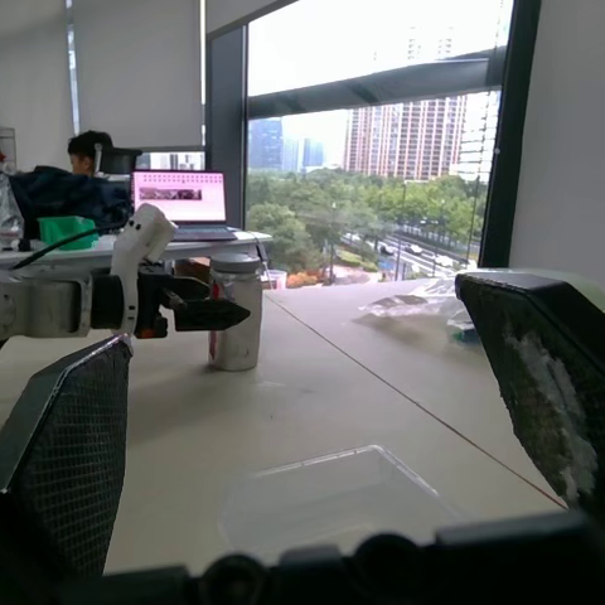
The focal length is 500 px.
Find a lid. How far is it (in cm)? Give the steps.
Pixel: (227, 264)
Endpoints: (211, 263), (260, 263)
Span in pixels = 260 - 211 = 49 px
Physical span: about 4.8 cm
Distance = focal length * physical span / span in pixels = 500 * 4.8 / 49 = 49.0 cm
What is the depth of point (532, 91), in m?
0.826
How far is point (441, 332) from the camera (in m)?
0.630
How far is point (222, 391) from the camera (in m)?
0.433
